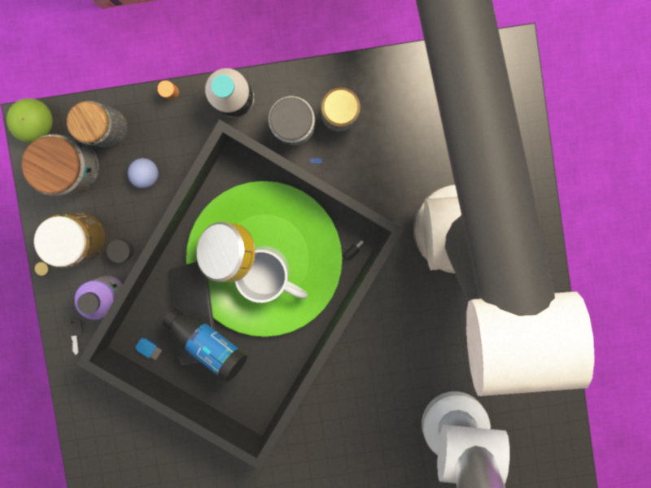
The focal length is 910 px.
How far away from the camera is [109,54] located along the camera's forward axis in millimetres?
2287

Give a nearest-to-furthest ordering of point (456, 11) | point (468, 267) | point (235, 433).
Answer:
point (456, 11) → point (468, 267) → point (235, 433)

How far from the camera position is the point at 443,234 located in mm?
1254

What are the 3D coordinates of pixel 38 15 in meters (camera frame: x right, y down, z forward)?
(-0.716, -0.570, 2.280)

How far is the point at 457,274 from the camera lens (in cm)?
115.4

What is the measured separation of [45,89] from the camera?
7.518 ft

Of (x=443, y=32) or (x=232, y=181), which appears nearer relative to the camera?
(x=443, y=32)

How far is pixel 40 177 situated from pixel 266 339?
1.350 feet

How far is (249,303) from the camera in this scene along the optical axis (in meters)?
1.40

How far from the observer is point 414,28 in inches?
90.07

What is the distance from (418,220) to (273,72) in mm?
314

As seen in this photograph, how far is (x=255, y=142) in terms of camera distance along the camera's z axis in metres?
1.27

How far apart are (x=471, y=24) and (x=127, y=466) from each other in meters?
0.88

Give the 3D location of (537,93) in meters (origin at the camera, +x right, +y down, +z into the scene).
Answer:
(0.322, -0.229, 1.388)

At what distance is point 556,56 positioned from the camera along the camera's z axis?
7.529 ft

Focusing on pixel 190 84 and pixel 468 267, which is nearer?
pixel 468 267

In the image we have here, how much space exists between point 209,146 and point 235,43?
3.551 ft
